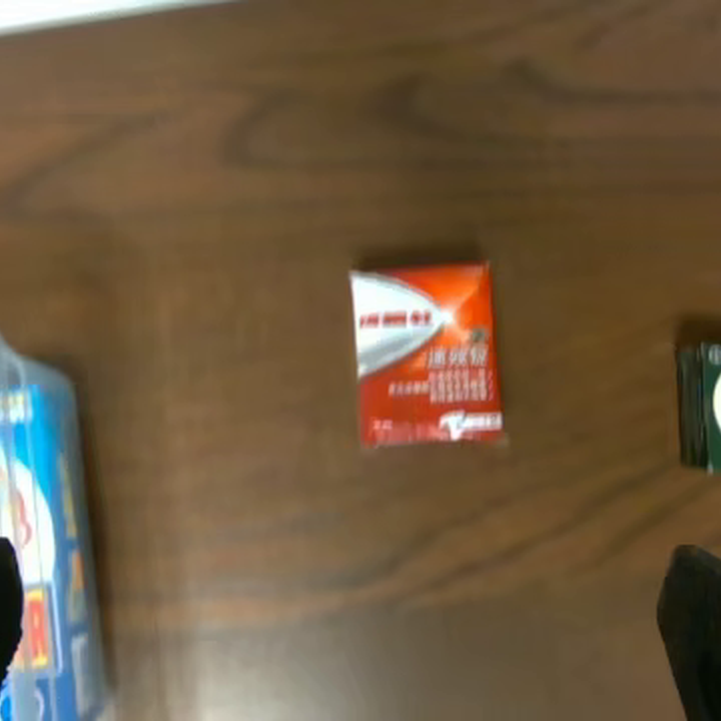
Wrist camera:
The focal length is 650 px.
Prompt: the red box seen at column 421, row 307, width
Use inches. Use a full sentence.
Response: The estimated width of the red box seen at column 421, row 307 is 2.7 inches.

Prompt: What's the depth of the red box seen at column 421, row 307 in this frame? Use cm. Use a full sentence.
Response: The red box seen at column 421, row 307 is at a depth of 31.8 centimeters.

